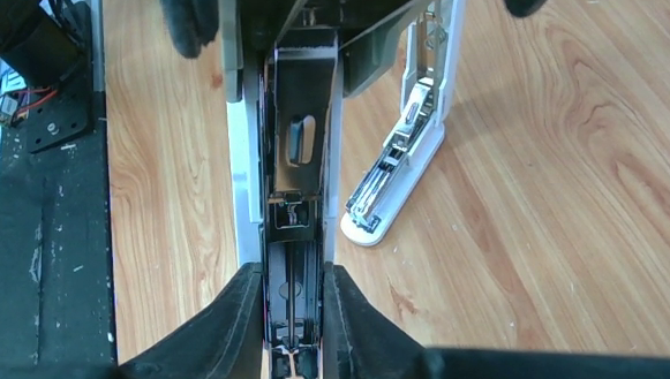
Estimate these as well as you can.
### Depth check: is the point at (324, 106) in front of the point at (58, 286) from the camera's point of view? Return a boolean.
True

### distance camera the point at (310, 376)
13.4cm.

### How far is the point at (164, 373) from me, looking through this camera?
6.7cm.

